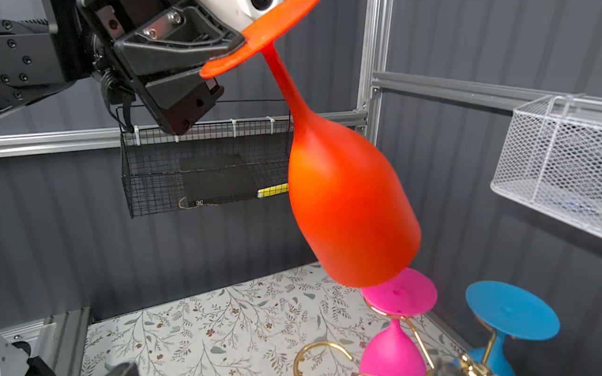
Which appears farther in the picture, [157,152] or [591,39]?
[157,152]

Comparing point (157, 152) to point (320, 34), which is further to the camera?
point (320, 34)

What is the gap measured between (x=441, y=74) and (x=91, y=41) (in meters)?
0.631

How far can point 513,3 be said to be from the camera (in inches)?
21.24

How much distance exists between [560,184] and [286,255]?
661mm

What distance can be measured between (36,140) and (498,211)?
2.796 feet

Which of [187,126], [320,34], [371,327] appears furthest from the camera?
[320,34]

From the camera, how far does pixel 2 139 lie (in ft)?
1.768

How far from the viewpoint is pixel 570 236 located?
19.55 inches

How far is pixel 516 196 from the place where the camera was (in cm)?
42.9

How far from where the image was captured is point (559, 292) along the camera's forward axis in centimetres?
51.8

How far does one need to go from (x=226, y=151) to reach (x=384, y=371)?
1.740 feet

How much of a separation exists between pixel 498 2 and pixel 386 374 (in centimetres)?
58.1

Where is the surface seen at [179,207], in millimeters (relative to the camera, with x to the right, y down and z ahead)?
(-228, 35, 575)

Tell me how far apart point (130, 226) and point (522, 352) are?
32.36 inches

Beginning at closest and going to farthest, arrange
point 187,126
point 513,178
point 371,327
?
point 187,126 → point 513,178 → point 371,327

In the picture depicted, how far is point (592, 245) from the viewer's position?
1.554 ft

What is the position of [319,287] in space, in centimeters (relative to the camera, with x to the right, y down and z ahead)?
(4.3, 23.9, 79.5)

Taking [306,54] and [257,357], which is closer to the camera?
[257,357]

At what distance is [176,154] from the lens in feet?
2.223

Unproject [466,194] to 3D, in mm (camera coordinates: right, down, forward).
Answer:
(330, 13, 648)

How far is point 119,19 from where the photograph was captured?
21.4cm

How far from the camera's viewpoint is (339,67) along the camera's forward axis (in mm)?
804
